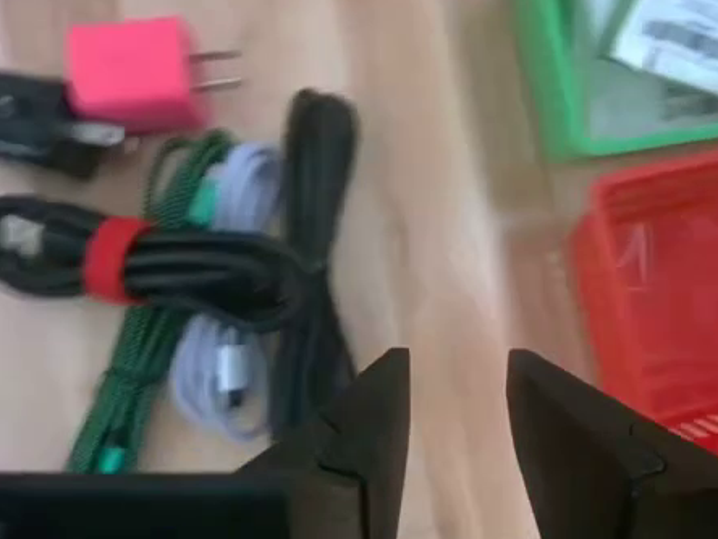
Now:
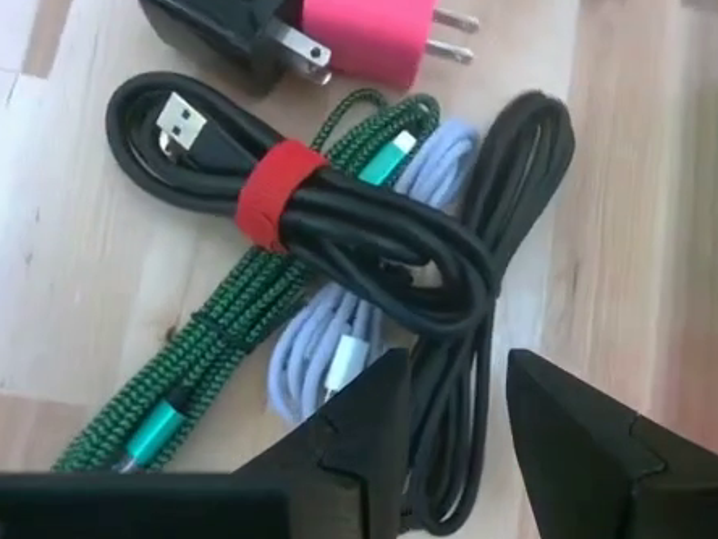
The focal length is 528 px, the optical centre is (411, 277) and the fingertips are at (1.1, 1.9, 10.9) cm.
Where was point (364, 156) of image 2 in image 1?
[187, 198]
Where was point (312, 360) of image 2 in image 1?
[204, 373]
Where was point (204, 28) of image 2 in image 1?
[4, 153]
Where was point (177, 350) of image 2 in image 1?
[103, 402]
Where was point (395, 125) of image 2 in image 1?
[203, 162]
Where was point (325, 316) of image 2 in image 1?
[201, 337]
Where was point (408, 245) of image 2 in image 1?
[229, 270]
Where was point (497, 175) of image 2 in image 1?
[294, 174]
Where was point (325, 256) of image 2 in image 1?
[174, 300]
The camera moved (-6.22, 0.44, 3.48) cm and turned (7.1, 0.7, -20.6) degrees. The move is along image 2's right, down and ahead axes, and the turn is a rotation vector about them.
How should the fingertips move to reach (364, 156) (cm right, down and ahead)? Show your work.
Same point in image 1: (187, 198)
Lens distortion: small
Corrected for the turn = (187, 198) rotated by (-7.1, -0.7, 20.6) degrees = (214, 189)
Disparity in x = 214 - 364 = -150 px
Pixels from centre = 214 - 411 = -197 px
Depth = (focal length * move right - pixels from centre * move ahead) / disparity = (528 * (-6.22) - (-197) * 3.48) / (-150) = (-3284.16 - (-685.56)) / (-150) = -2598.6 / (-150) = 17.3 cm
Right of the camera = (x - centre x) * depth / focal length = (364 - 411) * 17.3 / 528 = -1.5 cm
Down from the camera = (y - centre y) * depth / focal length = (156 - 277) * 17.3 / 528 = -4.0 cm
Offset = (right, down, depth) - fingertips = (-1.5, -4.0, 17.3) - (1.1, 1.9, 10.9) = (-2.6, -5.9, 6.4) cm
Between the fingers? no
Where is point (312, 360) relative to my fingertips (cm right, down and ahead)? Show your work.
Same point in image 1: (204, 373)
Lens distortion: small
Corrected for the turn = (204, 373) rotated by (-7.1, -0.7, 20.6) degrees = (159, 358)
Disparity in x = 159 - 312 = -153 px
Pixels from centre = 159 - 411 = -252 px
Depth = (focal length * move right - pixels from centre * move ahead) / disparity = (528 * (-6.22) - (-252) * 3.48) / (-153) = (-3284.16 - (-876.96)) / (-153) = -2407.2 / (-153) = 15.7 cm
Right of the camera = (x - centre x) * depth / focal length = (312 - 411) * 15.7 / 528 = -2.9 cm
Down from the camera = (y - centre y) * depth / focal length = (360 - 277) * 15.7 / 528 = 2.5 cm
Offset = (right, down, depth) - fingertips = (-2.9, 2.5, 15.7) - (1.1, 1.9, 10.9) = (-4.0, 0.6, 4.8) cm
Between the fingers? no
